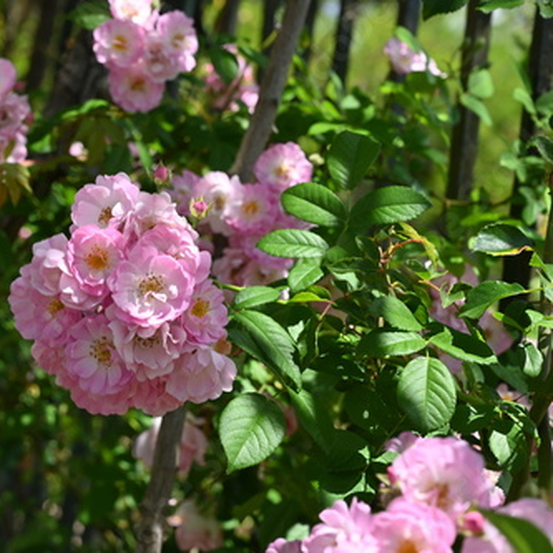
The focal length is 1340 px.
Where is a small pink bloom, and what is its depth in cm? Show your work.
Pixel: (283, 166)
Edge pixels: (253, 170), (311, 165)
Apparent span = sqrt((311 - 253)^2 + (170 - 165)^2) = 58 px
Physical span ≈ 3.8 cm
Distance = focal length * physical span / apparent span = 1340 * 3.8 / 58 = 87.8 cm
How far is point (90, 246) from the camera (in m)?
0.685
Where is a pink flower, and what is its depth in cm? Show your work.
Pixel: (442, 475)
Edge pixels: (394, 462), (492, 489)
Apparent span = sqrt((492 - 394)^2 + (489 - 462)^2) = 102 px
Physical span ≈ 4.5 cm
Distance = focal length * physical span / apparent span = 1340 * 4.5 / 102 = 59.1 cm
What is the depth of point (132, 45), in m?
0.890
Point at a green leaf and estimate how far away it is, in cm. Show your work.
Pixel: (387, 206)
Edge pixels: (349, 216), (427, 198)
Apparent span = sqrt((427 - 349)^2 + (216 - 198)^2) = 80 px
Physical span ≈ 4.4 cm
Distance = focal length * physical span / apparent span = 1340 * 4.4 / 80 = 73.7 cm
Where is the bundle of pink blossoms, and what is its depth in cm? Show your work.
Pixel: (125, 304)
Edge pixels: (75, 196), (171, 409)
Apparent span = sqrt((171 - 75)^2 + (409 - 196)^2) = 234 px
Physical span ≈ 12.0 cm
Distance = focal length * physical span / apparent span = 1340 * 12.0 / 234 = 68.7 cm
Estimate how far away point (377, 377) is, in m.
0.734
